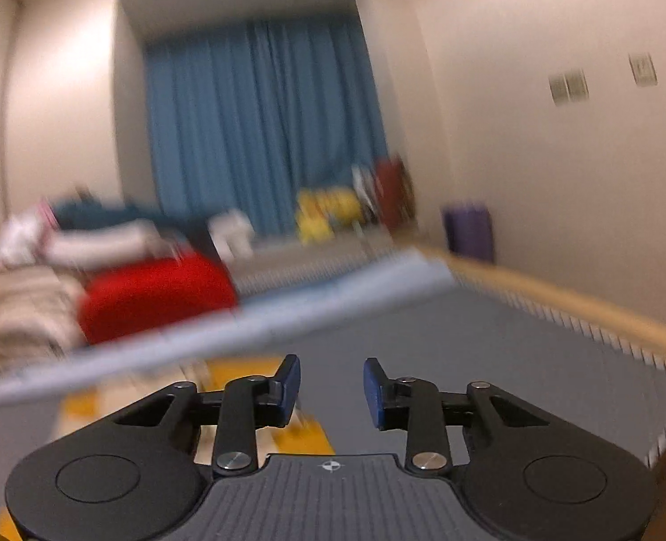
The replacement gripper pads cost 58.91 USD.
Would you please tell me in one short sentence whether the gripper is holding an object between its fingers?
No, the gripper's fingers are empty.
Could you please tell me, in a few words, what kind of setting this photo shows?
An indoor room, likely a bedroom
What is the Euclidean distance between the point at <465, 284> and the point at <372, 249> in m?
0.71
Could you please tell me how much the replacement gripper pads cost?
58.91 USD
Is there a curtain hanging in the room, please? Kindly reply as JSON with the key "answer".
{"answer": "yes"}
